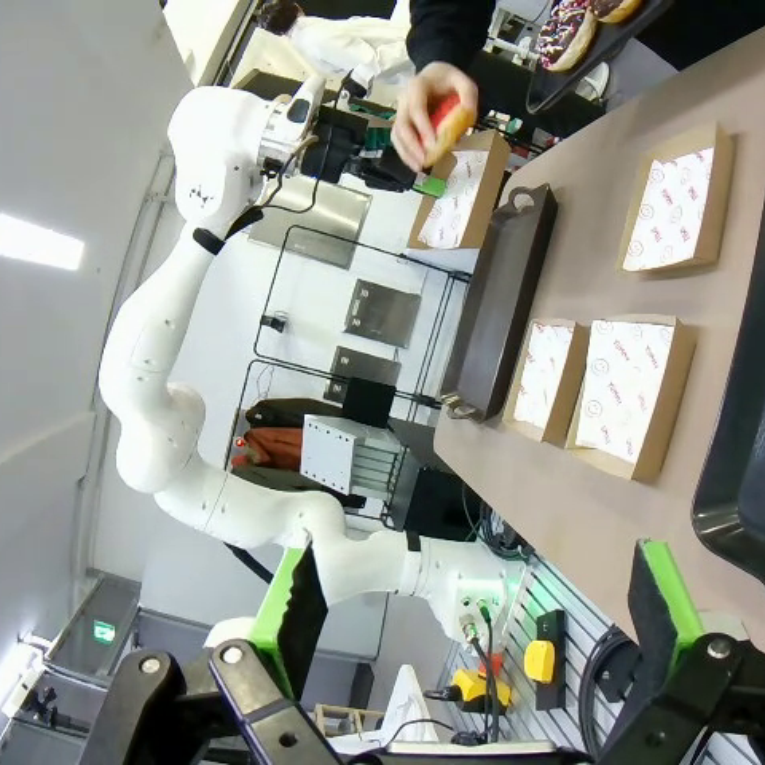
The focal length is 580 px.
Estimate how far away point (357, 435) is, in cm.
201.7
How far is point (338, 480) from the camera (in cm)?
203.3
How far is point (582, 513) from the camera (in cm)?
58.2
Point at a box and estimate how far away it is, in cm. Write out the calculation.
Location: (649, 381)
Edges: (612, 472), (647, 316)
Size in pixels = sqrt((647 - 612)^2 + (472 - 316)^2) = 160 px
Physical size ≈ 14.8 cm
Distance = focal length * physical size / size in pixels = 580 * 14.8 / 160 = 53.6 cm
